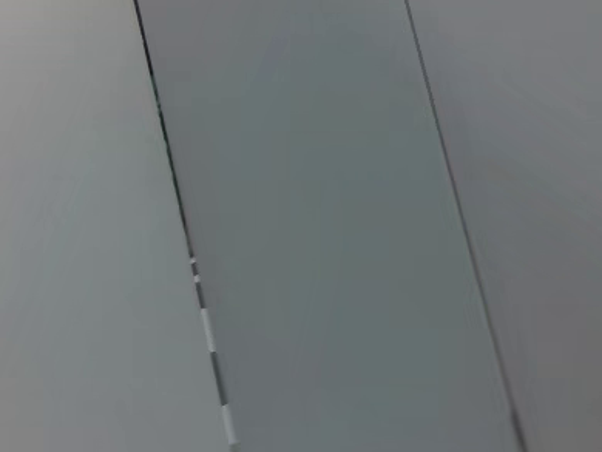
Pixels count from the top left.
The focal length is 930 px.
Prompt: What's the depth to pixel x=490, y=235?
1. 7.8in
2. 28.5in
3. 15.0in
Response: 2

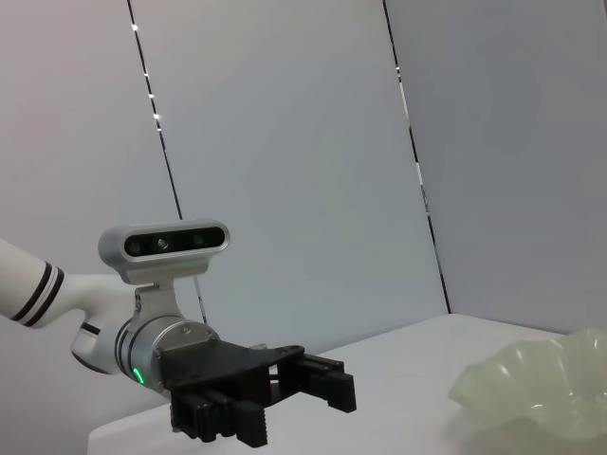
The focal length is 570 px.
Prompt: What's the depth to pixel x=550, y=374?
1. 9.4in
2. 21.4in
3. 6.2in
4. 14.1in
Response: 2

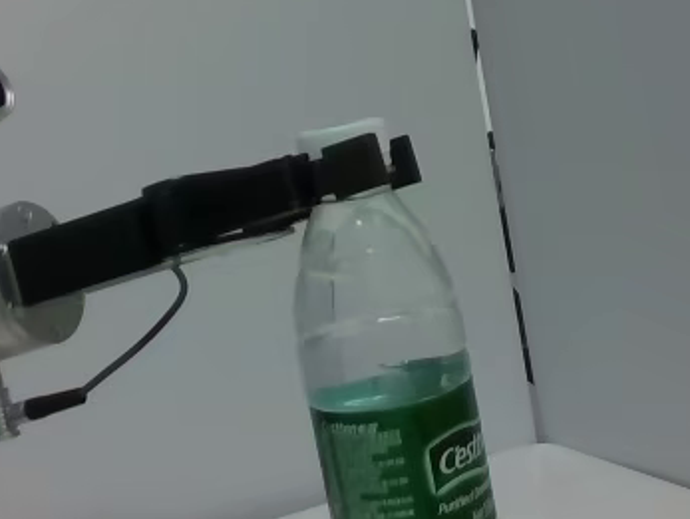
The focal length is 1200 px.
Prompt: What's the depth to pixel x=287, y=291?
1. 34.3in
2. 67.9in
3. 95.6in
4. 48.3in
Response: 1

